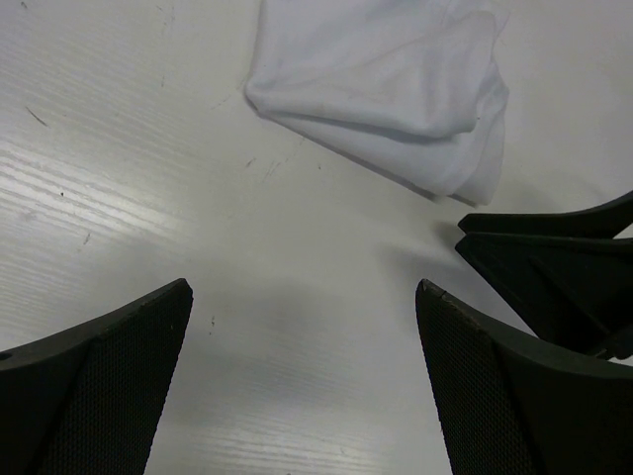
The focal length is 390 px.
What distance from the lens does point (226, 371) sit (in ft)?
0.79

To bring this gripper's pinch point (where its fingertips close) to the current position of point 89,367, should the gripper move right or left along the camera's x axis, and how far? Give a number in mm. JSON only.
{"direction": "left", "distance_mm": 42}

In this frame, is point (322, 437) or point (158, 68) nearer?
point (158, 68)

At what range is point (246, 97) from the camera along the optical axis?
0.818 ft

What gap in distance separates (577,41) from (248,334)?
0.45 m

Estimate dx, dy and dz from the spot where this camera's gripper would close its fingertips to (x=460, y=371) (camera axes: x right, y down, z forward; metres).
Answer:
(0.043, 0.017, -0.049)

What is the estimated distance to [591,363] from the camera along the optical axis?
0.07 metres

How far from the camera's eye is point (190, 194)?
0.765ft

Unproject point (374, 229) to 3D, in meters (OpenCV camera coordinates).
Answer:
(0.043, -0.009, 0.290)

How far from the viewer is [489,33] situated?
257 millimetres

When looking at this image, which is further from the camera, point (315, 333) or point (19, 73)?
point (315, 333)

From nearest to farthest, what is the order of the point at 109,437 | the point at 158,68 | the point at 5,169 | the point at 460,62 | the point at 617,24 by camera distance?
the point at 109,437 → the point at 5,169 → the point at 158,68 → the point at 460,62 → the point at 617,24

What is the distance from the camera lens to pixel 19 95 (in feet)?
0.65

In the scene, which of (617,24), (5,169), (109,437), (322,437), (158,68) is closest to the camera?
(109,437)

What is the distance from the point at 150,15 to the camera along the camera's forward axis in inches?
8.84

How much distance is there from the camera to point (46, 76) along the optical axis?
202mm

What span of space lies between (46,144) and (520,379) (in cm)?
23.4

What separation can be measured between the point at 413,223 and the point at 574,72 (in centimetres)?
27.3

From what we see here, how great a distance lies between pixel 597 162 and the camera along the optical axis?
42.1cm

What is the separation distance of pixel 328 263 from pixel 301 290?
0.03m

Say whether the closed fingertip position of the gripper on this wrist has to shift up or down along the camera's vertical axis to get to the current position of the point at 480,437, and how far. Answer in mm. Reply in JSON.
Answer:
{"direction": "down", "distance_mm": 29}

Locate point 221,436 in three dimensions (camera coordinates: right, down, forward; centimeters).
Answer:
(-5.9, 12.1, 23.8)

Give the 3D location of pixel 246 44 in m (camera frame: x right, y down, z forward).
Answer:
(-0.045, -0.127, 0.250)

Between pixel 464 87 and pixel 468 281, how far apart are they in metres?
0.16

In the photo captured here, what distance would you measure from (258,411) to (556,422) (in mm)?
219

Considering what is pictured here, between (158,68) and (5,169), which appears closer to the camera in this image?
(5,169)

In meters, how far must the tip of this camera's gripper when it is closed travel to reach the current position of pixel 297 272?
0.11
